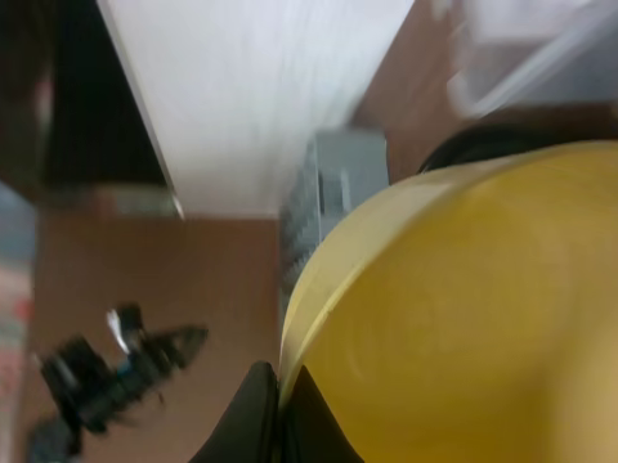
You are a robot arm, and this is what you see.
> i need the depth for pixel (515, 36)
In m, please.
That's 0.335 m.
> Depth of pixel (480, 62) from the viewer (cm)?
About 38.1 cm from the camera.
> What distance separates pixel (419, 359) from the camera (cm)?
Looks like 13.8 cm.
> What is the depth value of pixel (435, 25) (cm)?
45.9 cm from the camera.
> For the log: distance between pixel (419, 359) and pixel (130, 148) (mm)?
I'd say 820 mm.
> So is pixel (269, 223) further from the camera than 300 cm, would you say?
No.
